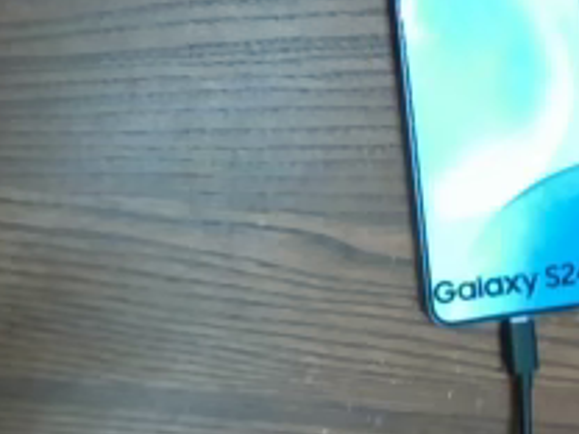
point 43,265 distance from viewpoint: 0.34 metres
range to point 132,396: 0.35 metres
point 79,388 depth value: 0.34 metres
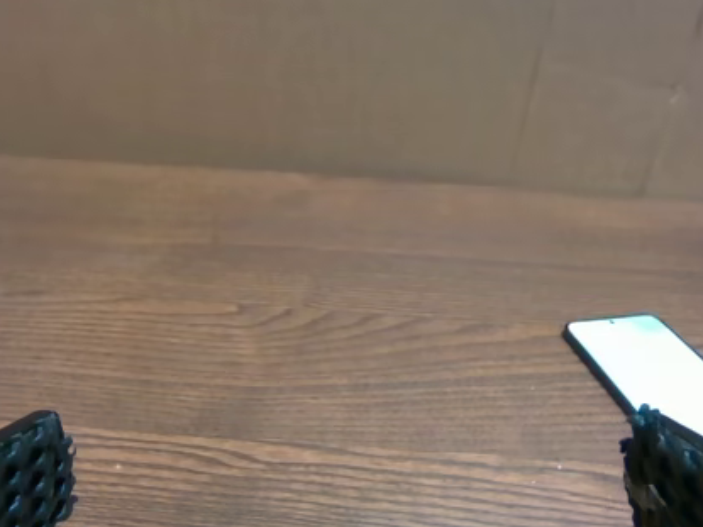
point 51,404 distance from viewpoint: 0.31 metres
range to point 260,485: 0.28 metres
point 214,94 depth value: 0.60 metres
